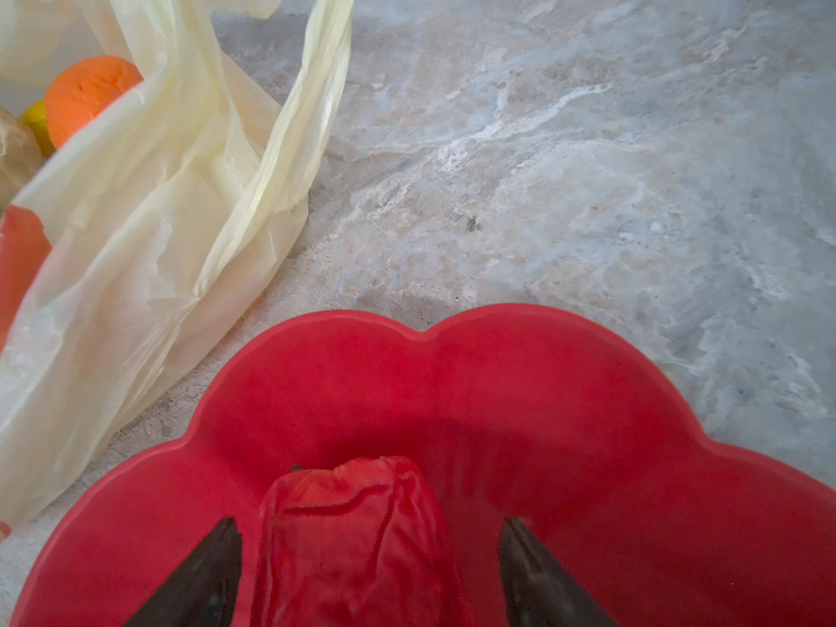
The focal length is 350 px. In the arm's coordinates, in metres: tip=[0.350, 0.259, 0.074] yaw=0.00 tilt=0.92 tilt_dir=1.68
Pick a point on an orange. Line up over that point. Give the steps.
Orange: pixel (103, 77)
Where the gripper would land: (371, 532)
Gap right in the picture ≈ -0.142 m
Gap up in the picture ≈ 0.197 m
Picture right, in the arm's axes = (cos(yaw), sin(yaw)) = (cos(0.00), sin(0.00)) = (1.000, 0.000)
Picture up, in the arm's axes = (-sin(yaw), cos(yaw)) = (0.000, 1.000)
Move = gap right · picture right + gap up · picture up = -0.142 · (1.000, 0.000) + 0.197 · (0.000, 1.000) = (-0.142, 0.197) m
Target = tip + move = (0.350, 0.259) + (-0.142, 0.197) = (0.208, 0.456) m
Distance to move = √((-0.142)² + 0.197²) = 0.243 m
Lined up before the move (within 0.02 m)? 0.243 ≥ 0.02, so no
